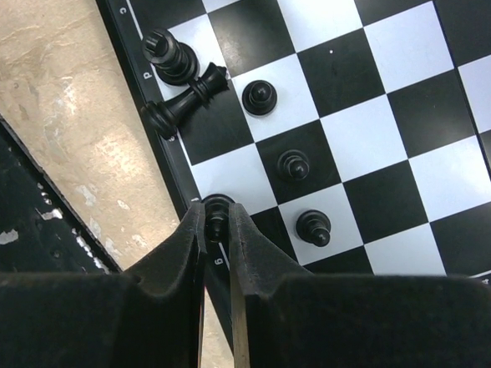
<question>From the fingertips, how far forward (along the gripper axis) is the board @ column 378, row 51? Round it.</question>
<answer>The board @ column 378, row 51 is 6 centimeters ahead.</answer>
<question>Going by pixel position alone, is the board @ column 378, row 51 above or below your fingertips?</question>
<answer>The board @ column 378, row 51 appears above the fingertips in the picture.</answer>
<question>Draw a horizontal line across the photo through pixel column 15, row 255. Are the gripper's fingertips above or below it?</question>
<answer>In the photo, the gripper's fingertips are above pixel column 15, row 255.</answer>
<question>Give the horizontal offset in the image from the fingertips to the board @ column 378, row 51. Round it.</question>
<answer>My estimate is 7 centimeters to the right.</answer>
